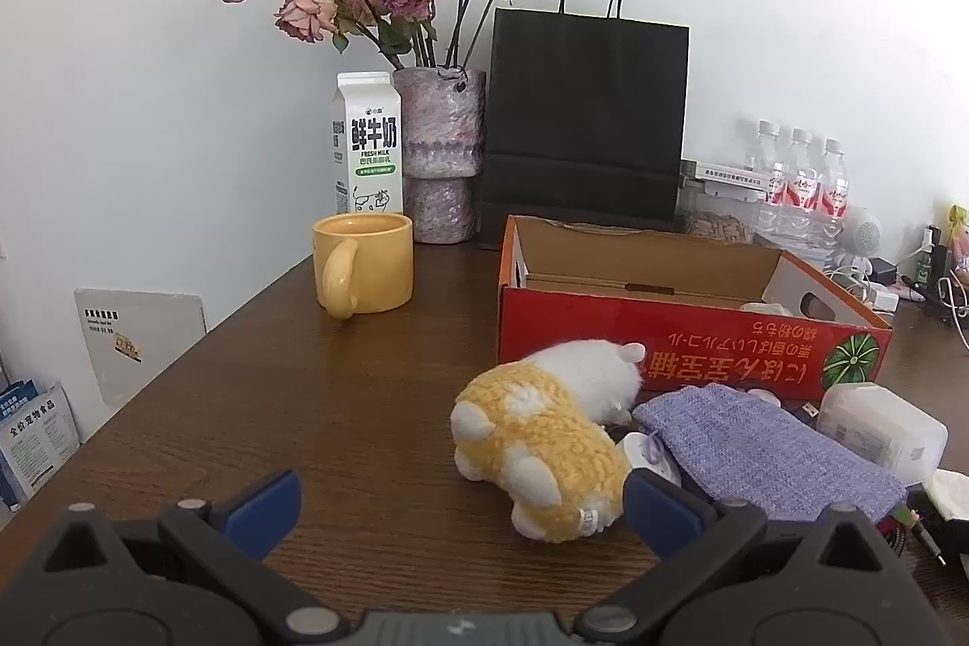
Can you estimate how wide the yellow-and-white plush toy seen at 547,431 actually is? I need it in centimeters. 7.8 cm
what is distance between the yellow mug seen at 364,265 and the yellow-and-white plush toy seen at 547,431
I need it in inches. 10.7 in
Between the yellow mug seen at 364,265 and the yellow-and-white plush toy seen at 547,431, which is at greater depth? The yellow mug
